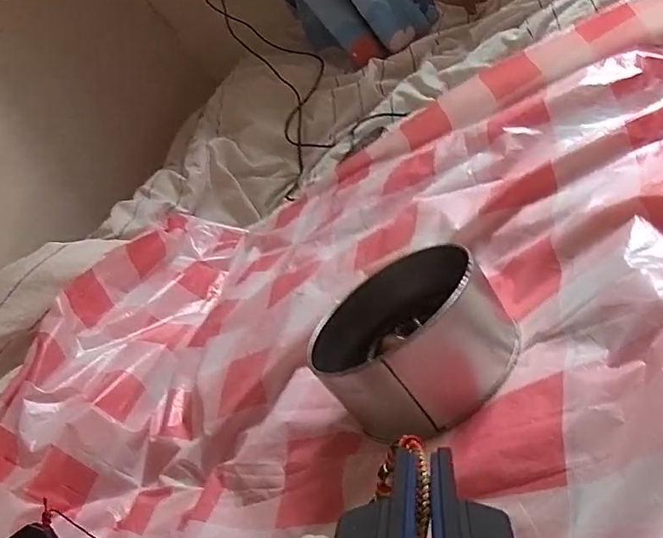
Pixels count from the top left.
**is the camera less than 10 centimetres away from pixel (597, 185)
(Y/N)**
N

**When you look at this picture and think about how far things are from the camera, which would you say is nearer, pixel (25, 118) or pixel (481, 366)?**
Pixel (481, 366)

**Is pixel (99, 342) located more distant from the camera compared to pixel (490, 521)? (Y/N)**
Y

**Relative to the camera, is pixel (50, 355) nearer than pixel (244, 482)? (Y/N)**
N

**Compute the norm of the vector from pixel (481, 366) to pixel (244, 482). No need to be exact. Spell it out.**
Seventeen centimetres

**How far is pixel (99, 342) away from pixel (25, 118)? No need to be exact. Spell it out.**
Sixty-five centimetres

